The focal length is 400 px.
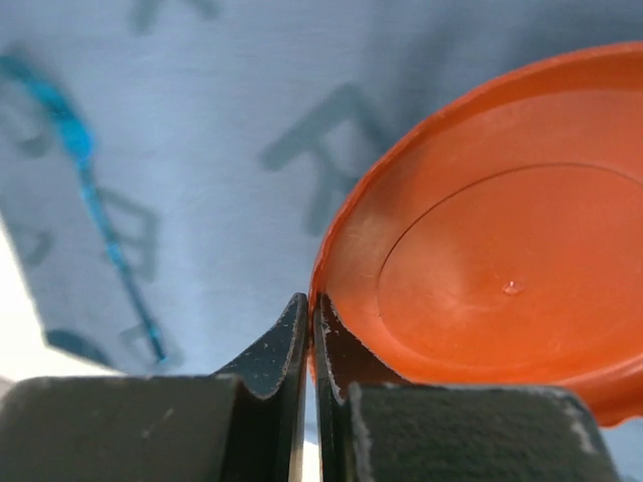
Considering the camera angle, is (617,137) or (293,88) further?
(293,88)

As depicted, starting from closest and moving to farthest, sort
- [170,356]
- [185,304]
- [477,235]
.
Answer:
[477,235] → [185,304] → [170,356]

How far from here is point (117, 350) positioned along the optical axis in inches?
12.26

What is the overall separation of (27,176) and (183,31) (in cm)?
15.4

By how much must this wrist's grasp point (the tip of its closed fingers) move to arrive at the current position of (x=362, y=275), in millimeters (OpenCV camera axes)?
(19, -8, -1)

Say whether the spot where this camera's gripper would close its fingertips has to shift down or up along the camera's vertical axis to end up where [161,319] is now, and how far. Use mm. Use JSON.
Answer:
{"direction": "down", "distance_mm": 32}

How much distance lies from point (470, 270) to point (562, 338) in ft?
0.171

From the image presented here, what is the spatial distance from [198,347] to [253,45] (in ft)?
0.654

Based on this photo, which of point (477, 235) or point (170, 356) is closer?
point (477, 235)

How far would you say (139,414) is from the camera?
1.26 inches

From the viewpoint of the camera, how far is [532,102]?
114 mm

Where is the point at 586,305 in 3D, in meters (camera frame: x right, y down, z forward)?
(0.102, 0.024, 0.150)

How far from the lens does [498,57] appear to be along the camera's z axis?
0.128 metres

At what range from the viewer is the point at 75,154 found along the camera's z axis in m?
0.215

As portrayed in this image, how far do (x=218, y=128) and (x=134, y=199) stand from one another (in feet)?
0.250

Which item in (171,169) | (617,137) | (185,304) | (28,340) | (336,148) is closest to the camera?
(617,137)

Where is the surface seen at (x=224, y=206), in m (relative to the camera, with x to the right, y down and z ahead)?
(-0.049, -0.019, 0.199)

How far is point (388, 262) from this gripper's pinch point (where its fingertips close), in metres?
0.032

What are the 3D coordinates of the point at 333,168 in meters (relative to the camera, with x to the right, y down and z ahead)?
(0.005, -0.032, 0.167)

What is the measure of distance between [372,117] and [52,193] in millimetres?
205

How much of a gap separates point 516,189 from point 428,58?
0.054 metres

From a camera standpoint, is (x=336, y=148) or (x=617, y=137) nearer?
(x=617, y=137)

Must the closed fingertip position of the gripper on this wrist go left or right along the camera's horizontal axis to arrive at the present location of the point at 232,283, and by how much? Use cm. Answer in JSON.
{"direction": "left", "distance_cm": 4.7}

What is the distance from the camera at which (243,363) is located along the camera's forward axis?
8.2 cm

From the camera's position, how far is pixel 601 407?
163 millimetres

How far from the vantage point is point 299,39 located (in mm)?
146

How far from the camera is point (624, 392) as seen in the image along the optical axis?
159mm
